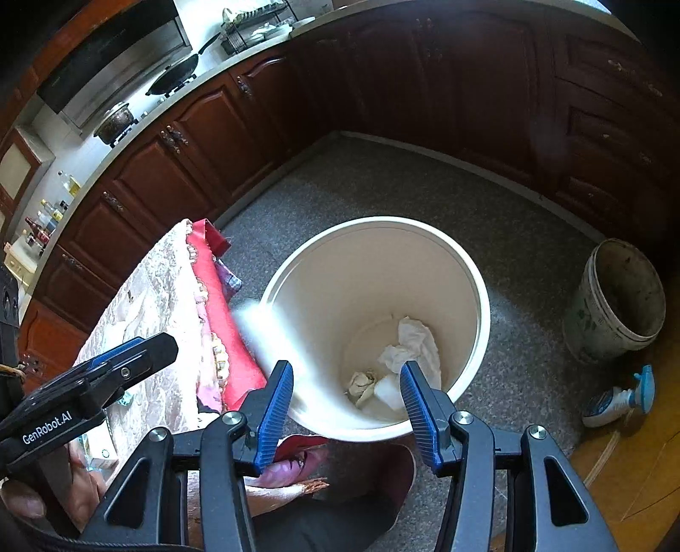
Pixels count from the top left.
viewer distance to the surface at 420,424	8.4 cm.
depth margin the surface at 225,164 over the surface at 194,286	87.2 cm.
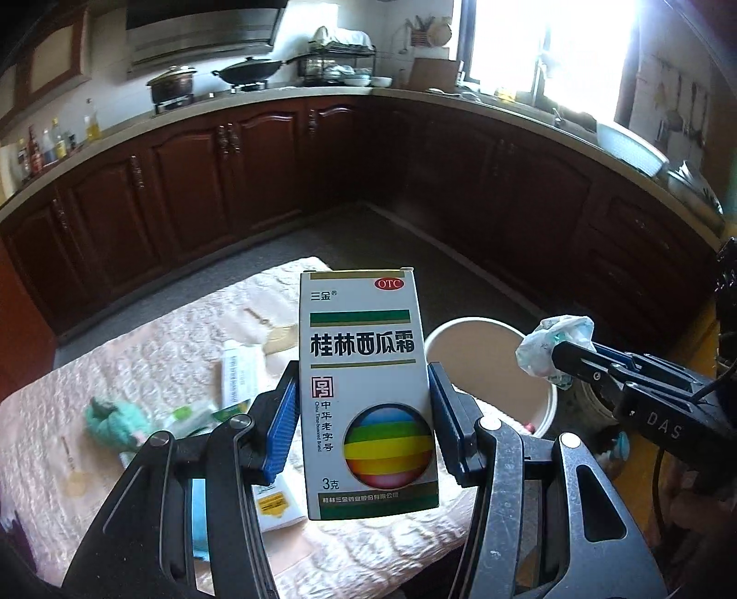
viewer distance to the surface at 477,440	7.2 cm.
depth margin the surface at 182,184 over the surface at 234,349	64.2 cm.
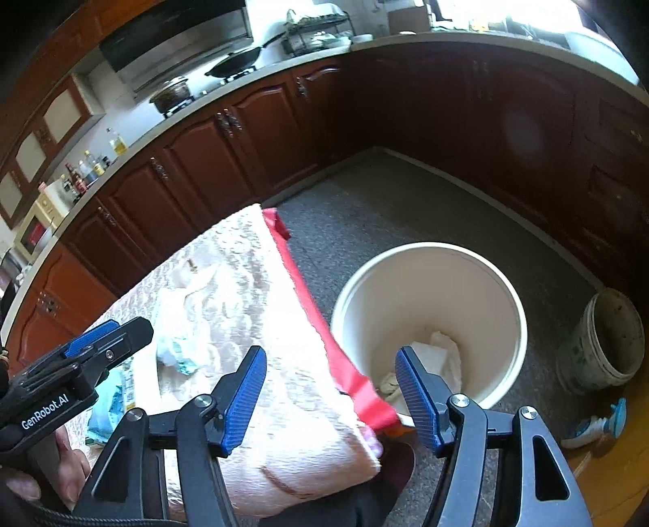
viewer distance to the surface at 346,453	13.6 cm.
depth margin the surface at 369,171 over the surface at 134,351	129.0 cm.
